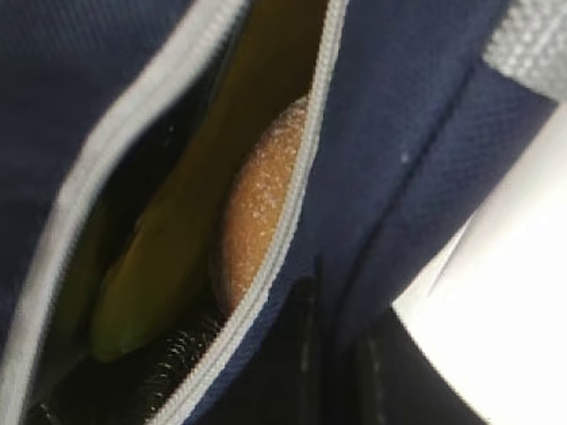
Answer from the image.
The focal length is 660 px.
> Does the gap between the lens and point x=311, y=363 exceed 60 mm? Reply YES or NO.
YES
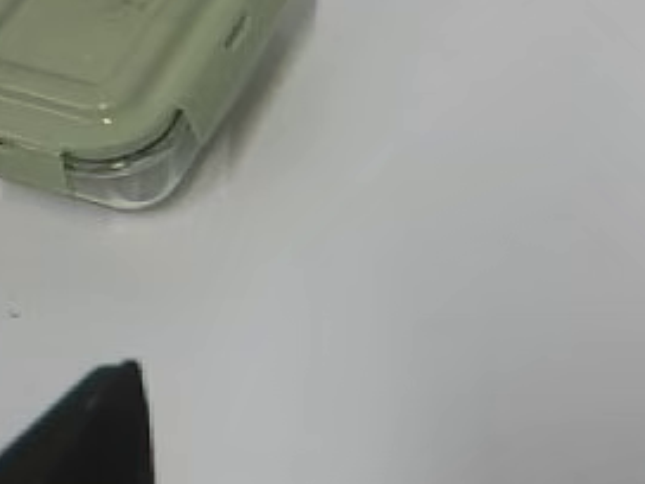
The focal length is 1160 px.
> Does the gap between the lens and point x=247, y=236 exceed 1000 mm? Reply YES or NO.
NO
